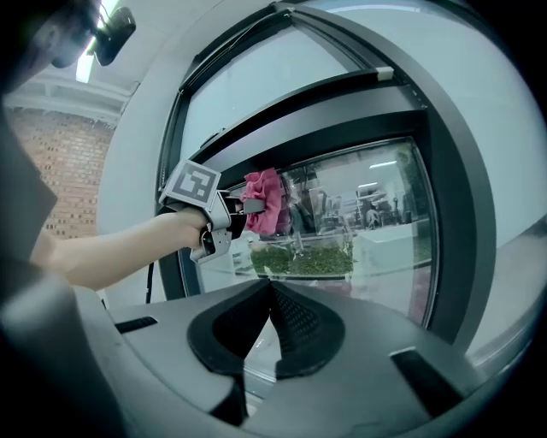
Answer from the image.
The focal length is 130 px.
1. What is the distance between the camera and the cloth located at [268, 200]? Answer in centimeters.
28.2 centimeters
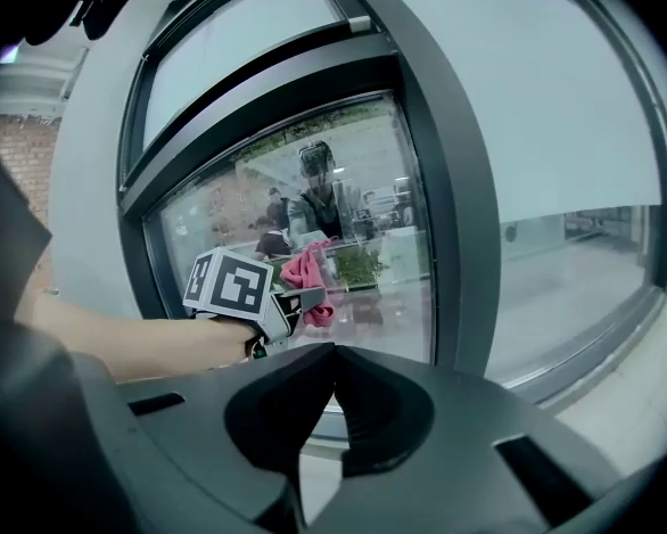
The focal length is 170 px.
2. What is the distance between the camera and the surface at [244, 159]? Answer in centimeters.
33.4 centimeters
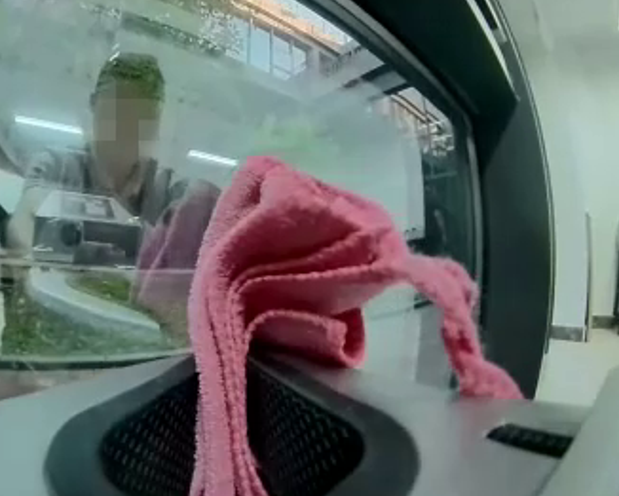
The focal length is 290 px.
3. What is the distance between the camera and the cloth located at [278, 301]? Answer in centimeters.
9.9 centimeters
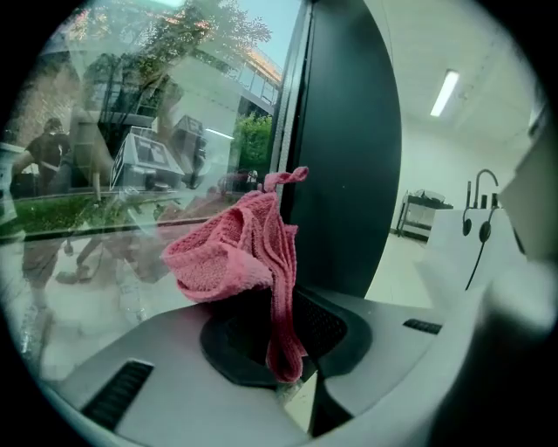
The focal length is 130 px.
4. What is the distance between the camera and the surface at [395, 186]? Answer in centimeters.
10.3 centimeters
